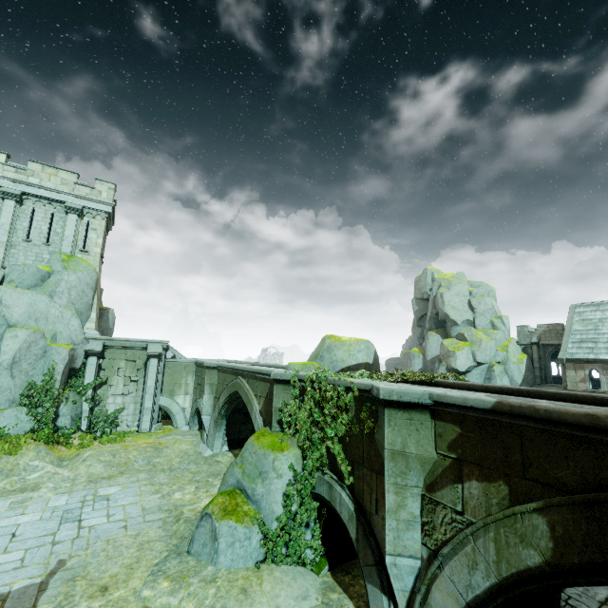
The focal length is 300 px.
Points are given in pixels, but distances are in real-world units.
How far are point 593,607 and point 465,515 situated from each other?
19.5 feet

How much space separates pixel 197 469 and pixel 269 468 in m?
8.02

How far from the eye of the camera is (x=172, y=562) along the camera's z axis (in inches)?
314

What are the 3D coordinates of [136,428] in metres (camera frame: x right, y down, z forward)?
(-10.99, 8.19, 19.92)

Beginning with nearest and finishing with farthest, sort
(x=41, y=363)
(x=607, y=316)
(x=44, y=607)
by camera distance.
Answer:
(x=44, y=607) → (x=41, y=363) → (x=607, y=316)

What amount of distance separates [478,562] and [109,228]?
92.7 ft

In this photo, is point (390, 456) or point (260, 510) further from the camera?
point (260, 510)

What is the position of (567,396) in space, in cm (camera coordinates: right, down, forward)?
(587, 206, 677)

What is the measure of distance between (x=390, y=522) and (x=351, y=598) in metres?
3.11

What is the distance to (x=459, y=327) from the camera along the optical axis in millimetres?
39719

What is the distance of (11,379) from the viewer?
15.4 metres

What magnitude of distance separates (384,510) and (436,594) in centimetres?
152

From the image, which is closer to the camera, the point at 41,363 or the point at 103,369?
the point at 41,363

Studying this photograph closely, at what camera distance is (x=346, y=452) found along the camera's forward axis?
25.4 feet

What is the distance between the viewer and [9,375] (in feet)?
50.4

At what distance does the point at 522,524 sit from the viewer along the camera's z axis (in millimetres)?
4297

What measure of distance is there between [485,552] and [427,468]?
138 centimetres

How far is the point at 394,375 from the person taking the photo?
31.6ft

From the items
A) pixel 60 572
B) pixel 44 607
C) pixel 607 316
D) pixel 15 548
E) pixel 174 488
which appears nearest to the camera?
pixel 44 607

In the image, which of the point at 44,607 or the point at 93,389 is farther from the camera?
the point at 93,389

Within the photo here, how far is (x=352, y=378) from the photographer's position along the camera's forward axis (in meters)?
8.40

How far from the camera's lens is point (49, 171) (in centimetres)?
1983

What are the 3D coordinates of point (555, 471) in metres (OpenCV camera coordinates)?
(3.45, 2.30, 4.17)
